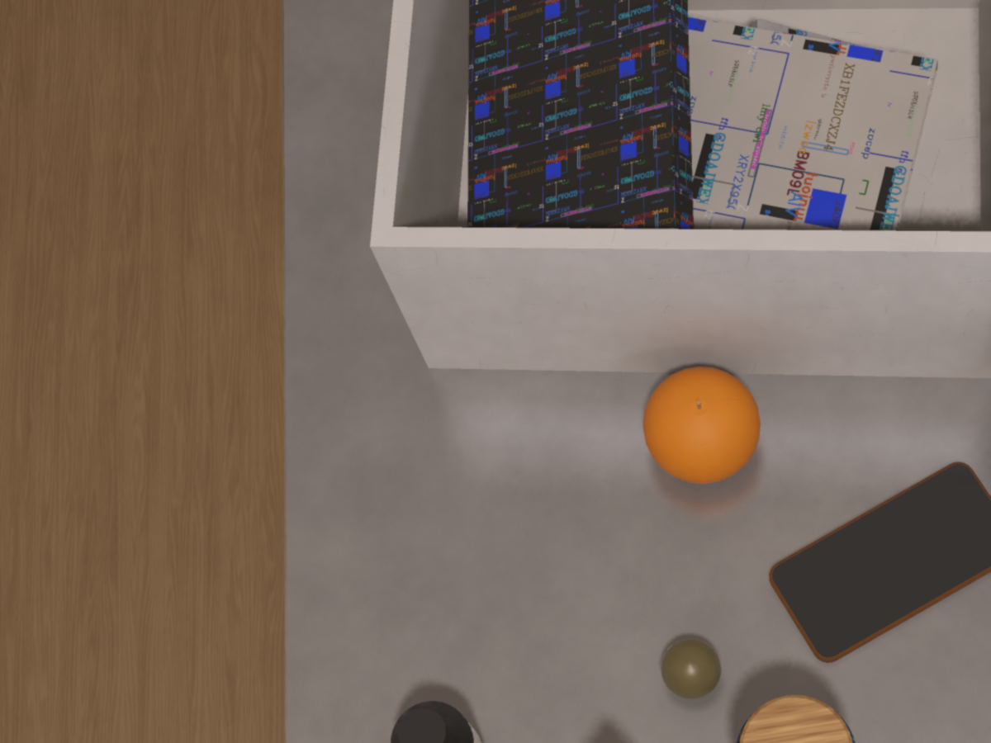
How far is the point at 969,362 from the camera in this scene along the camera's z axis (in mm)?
1410

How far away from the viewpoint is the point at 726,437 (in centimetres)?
137.8

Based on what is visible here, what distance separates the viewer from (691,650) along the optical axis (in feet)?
4.465

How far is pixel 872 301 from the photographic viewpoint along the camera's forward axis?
1319 mm

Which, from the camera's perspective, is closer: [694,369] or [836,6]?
[694,369]

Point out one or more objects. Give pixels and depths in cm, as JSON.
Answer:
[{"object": "ball", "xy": [690, 669], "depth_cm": 135.5}]

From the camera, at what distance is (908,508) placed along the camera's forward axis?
1.404m

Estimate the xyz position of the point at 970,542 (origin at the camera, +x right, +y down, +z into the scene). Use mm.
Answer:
(316, 114, 1390)

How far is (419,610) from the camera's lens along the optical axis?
4.705ft

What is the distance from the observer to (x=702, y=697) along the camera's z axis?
4.492 feet

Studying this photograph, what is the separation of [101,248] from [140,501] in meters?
0.317

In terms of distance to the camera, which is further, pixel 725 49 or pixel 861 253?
pixel 725 49

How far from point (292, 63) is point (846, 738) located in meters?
0.687

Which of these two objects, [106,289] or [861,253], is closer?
[861,253]

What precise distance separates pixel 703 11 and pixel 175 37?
1109mm

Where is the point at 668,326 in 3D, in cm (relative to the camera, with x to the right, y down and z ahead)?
(11.5, -3.0, 138.4)

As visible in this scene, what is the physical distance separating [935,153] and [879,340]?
18.6 cm

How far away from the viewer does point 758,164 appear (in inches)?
54.53
